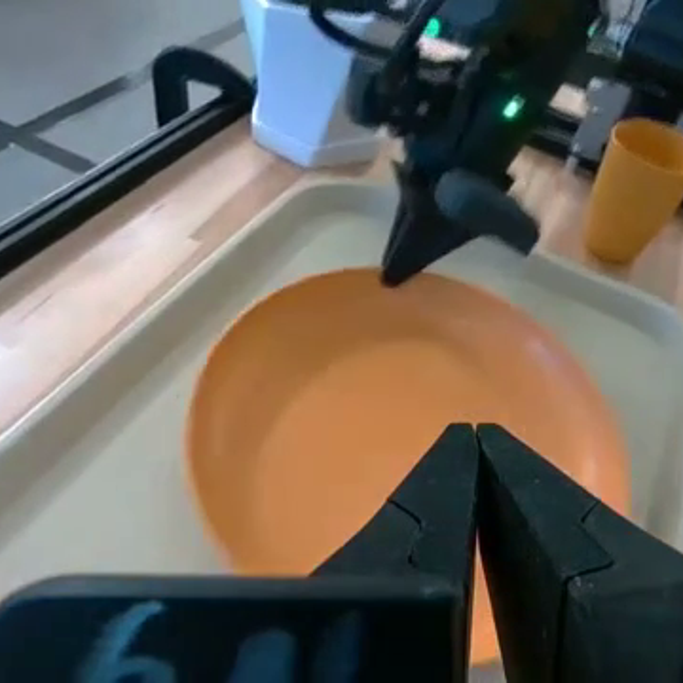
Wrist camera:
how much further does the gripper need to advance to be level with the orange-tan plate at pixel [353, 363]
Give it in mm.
281 millimeters
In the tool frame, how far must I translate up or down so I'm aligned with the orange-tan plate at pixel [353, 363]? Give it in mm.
93 millimeters down
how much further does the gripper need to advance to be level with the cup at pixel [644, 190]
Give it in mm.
409 millimeters
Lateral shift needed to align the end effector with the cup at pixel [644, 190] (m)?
0.165 meters to the right
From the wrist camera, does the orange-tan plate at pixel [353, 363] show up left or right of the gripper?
left
